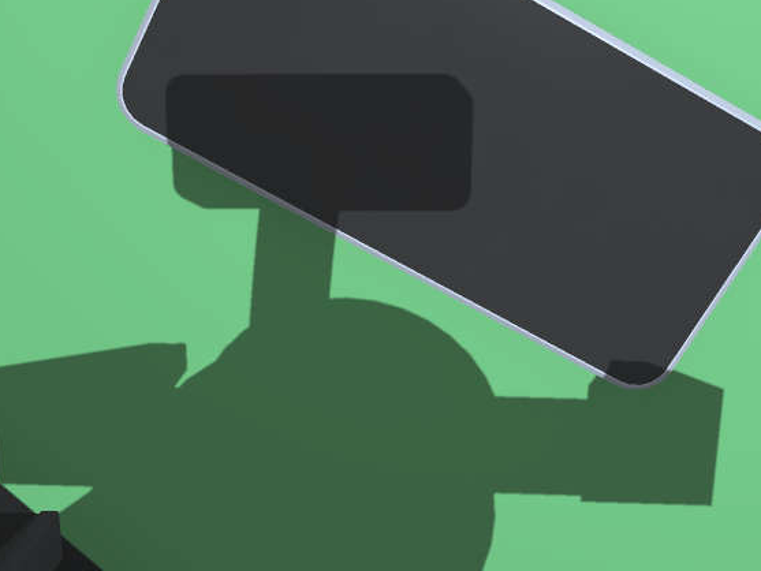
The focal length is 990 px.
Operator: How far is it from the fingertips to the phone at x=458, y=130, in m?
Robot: Roughly 0.122 m.
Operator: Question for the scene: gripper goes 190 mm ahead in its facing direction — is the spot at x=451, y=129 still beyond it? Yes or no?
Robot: No.
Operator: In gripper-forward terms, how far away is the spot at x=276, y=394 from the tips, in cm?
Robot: Roughly 12.9 cm.
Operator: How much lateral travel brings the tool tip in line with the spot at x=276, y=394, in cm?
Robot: Left 4.5 cm.
